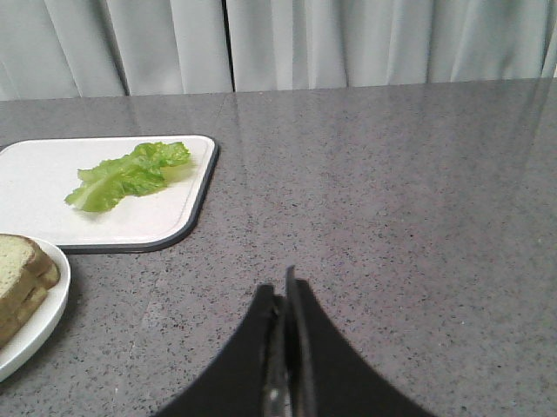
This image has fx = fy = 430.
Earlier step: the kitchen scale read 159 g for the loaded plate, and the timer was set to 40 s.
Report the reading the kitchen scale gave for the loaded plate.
159 g
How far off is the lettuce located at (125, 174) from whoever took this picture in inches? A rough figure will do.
20
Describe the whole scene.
A speckled dark grey countertop has a white board with a dark edge on its left side, with a piece of green lettuce on it. A white plate holding bread is partly cut off at the left edge, and pale vertical panels stand behind the counter. A dark, blurry shape, likely the gripper, is at the bottom centre.
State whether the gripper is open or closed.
I can't tell for sure, because the gripper is only a dark blur.
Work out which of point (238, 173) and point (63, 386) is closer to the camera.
point (63, 386)
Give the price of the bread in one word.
Unknown
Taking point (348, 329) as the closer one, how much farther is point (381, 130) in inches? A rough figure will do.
11
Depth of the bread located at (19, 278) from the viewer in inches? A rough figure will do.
13
